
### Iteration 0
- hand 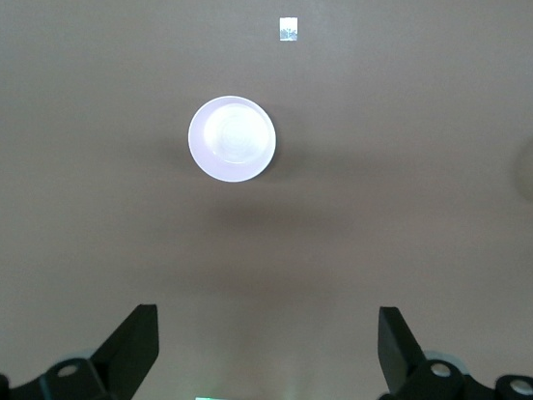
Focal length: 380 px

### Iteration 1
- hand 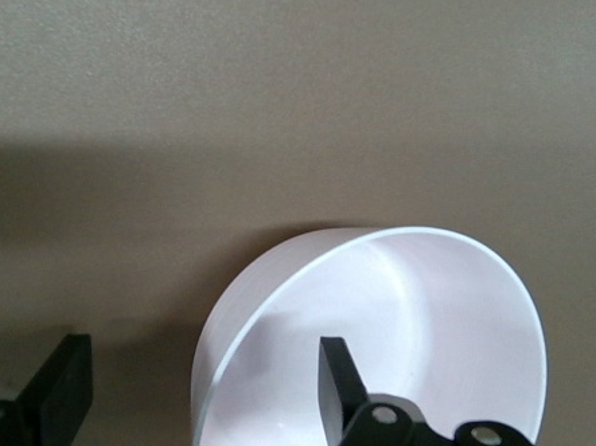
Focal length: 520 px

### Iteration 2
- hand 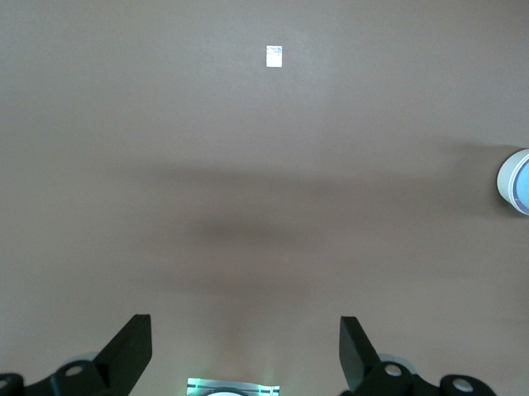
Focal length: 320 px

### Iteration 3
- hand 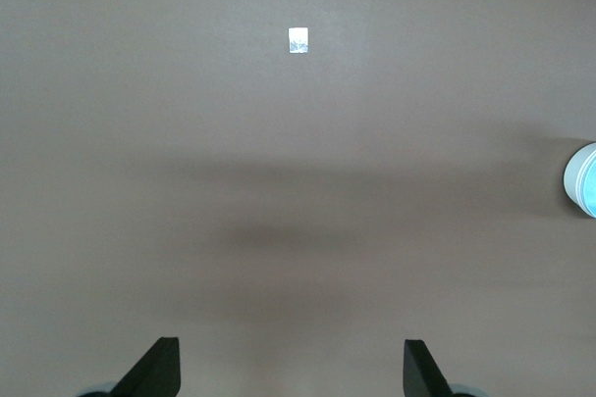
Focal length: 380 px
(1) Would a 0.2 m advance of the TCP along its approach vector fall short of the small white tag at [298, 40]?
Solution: Yes
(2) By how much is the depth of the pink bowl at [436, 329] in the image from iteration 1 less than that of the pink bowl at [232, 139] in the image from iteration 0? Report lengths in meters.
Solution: 0.36
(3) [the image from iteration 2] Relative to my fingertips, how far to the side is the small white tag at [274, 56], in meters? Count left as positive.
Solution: -0.02
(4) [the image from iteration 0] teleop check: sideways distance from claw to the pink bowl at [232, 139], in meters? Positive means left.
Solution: 0.08
